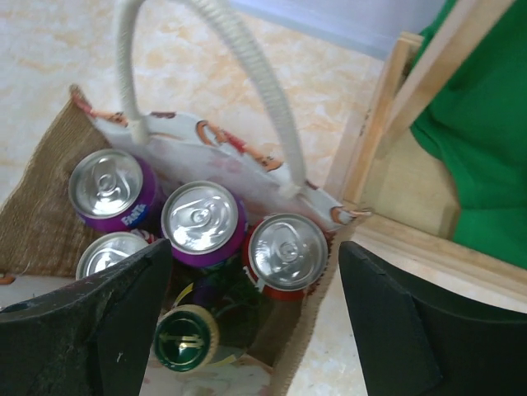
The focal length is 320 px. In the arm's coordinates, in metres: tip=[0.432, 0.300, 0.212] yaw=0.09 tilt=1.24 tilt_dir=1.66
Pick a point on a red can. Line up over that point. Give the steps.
Red can: pixel (286, 247)
Where the gripper would land: (255, 269)
Offset right in the picture ≈ 0.020 m
Offset up in the picture ≈ 0.015 m
Picture right, in the arm's axes = (cos(yaw), sin(yaw)) = (cos(0.09), sin(0.09)) = (0.996, 0.090)
Picture up, in the arm's axes = (-sin(yaw), cos(yaw)) = (-0.090, 0.996)
Move = offset right × picture right + offset up × picture up = 0.020 × (0.996, 0.090) + 0.015 × (-0.090, 0.996) = (0.019, 0.017) m
Goal = tip + move = (0.432, 0.300) + (0.019, 0.017) = (0.451, 0.317) m
Distance to move = √(0.019² + 0.017²) = 0.025 m
Lined up to begin with (within 0.02 m)? 0.025 ≥ 0.02, so no
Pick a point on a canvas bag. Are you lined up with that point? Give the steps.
Canvas bag: pixel (44, 239)
Where the gripper would land: (255, 269)
Offset right in the picture ≈ -0.150 m
Offset up in the picture ≈ 0.020 m
Picture right, in the arm's axes = (cos(yaw), sin(yaw)) = (cos(0.09), sin(0.09)) = (0.996, 0.090)
Picture up, in the arm's axes = (-sin(yaw), cos(yaw)) = (-0.090, 0.996)
Move = offset right × picture right + offset up × picture up = -0.150 × (0.996, 0.090) + 0.020 × (-0.090, 0.996) = (-0.151, 0.006) m
Goal = tip + move = (0.432, 0.300) + (-0.151, 0.006) = (0.281, 0.306) m
Distance to move = √((-0.151)² + 0.006²) = 0.151 m
Lined up (within 0.02 m)? 0.151 ≥ 0.02, so no
